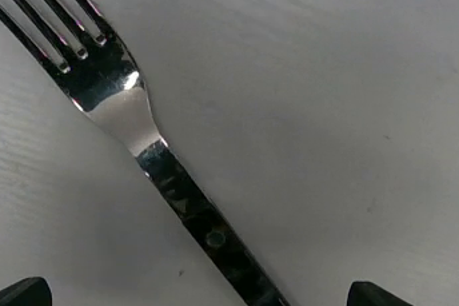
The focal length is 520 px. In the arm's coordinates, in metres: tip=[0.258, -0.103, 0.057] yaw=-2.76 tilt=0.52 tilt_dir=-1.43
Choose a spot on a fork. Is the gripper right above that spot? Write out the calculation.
Fork: pixel (96, 72)
Spot straight below the gripper: (188, 241)
Error right in the image ≈ -0.028 m
Error up in the image ≈ 0.057 m
Image right, in the arm's axes = (cos(yaw), sin(yaw)) = (cos(-2.76), sin(-2.76)) = (-0.928, -0.372)
Image up, in the arm's axes = (-sin(yaw), cos(yaw)) = (0.372, -0.928)
Move = error right · image right + error up · image up = -0.028 · (-0.928, -0.372) + 0.057 · (0.372, -0.928) = (0.047, -0.042) m
Target = tip + move = (0.258, -0.103) + (0.047, -0.042) = (0.305, -0.145) m
Length of the move = √(0.047² + (-0.042)²) = 0.063 m
Lined up (within 0.02 m)? 0.063 ≥ 0.02, so no
